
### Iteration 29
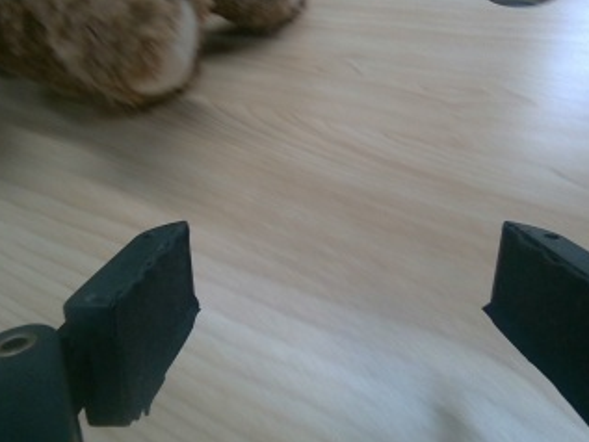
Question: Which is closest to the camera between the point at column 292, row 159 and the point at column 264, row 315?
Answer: the point at column 264, row 315

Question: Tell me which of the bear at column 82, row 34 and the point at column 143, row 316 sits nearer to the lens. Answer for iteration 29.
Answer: the point at column 143, row 316

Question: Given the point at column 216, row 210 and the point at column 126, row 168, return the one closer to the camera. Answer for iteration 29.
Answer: the point at column 216, row 210


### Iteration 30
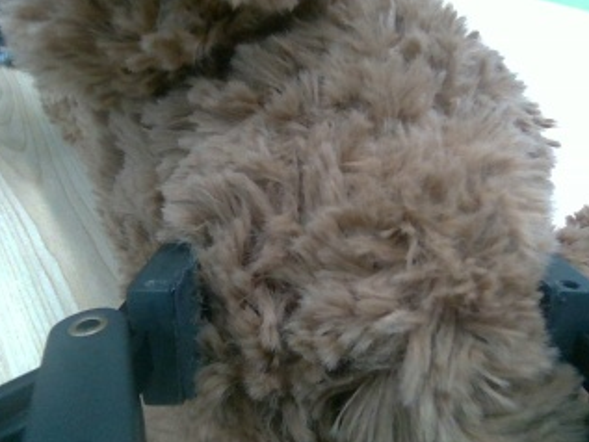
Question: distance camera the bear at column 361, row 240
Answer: 7.2 centimetres

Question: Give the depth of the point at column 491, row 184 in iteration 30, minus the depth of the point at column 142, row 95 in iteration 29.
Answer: -15.7 centimetres

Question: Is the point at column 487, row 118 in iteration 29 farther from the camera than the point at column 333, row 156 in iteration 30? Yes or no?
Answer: yes

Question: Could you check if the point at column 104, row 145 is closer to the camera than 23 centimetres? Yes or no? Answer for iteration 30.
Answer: yes

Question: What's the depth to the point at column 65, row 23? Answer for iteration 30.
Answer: 9.3 centimetres

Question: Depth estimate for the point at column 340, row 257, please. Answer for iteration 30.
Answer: 7.3 centimetres

